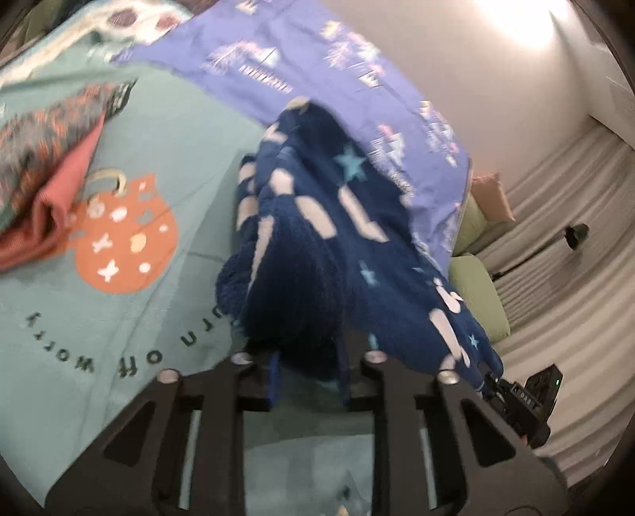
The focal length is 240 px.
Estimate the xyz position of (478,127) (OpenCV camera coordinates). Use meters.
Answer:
(0.984, -0.717, 1.002)

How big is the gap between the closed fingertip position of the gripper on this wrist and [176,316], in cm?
8.2

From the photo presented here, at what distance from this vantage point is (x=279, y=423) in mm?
116

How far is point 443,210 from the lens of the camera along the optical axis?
996 millimetres

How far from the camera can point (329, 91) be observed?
2.264ft

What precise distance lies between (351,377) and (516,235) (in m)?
1.70

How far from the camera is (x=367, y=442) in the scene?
14.2cm

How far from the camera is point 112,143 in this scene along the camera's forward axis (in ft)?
0.65

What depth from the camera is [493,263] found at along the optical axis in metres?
1.22

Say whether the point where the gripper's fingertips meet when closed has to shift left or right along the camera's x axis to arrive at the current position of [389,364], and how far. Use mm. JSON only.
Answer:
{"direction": "right", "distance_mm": 29}

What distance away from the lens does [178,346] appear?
0.12 meters

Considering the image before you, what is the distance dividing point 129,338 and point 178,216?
109mm

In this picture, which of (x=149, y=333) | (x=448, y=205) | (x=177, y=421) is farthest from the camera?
(x=448, y=205)

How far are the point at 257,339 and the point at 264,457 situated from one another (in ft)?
0.25

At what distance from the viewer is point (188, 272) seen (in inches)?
6.17

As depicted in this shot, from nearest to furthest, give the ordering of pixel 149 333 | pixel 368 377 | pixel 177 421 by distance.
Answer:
pixel 177 421 < pixel 368 377 < pixel 149 333

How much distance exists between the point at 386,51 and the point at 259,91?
2.510ft

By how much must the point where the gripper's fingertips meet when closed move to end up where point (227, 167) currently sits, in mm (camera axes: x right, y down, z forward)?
(-90, -131, 125)

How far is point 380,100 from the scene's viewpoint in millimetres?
802

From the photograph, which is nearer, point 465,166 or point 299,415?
point 299,415

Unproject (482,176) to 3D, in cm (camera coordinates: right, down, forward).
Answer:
(106.6, -46.0, 115.6)

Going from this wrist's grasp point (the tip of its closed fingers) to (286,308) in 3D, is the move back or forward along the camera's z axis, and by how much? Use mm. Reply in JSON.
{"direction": "back", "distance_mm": 33}

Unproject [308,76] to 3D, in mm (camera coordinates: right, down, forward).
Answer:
(3, -588, 663)

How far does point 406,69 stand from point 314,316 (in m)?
1.27

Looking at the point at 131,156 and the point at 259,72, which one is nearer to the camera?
the point at 131,156

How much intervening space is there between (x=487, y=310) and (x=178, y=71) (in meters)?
1.50

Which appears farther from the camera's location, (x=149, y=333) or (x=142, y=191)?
(x=142, y=191)
